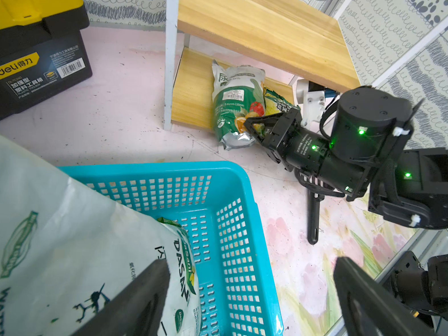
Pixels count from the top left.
1. In this wrist-cam shot, is the yellow bag at (276, 102) right of the fingers?
1) Yes
2) No
1
2. In this wrist-cam shot, is the white bag at (70, 230) right of the fingers?
1) No
2) Yes
1
3. In this wrist-cam shot, is the green fertilizer bag at (238, 103) right of the fingers?
1) Yes
2) No
2
4. In this wrist-cam shot, is the turquoise basket at (159, 167) right of the fingers?
1) Yes
2) No
2
5. how far do I still have to push forward to be even with the white bag at (70, 230)
1) 3 cm
2) 1 cm
1
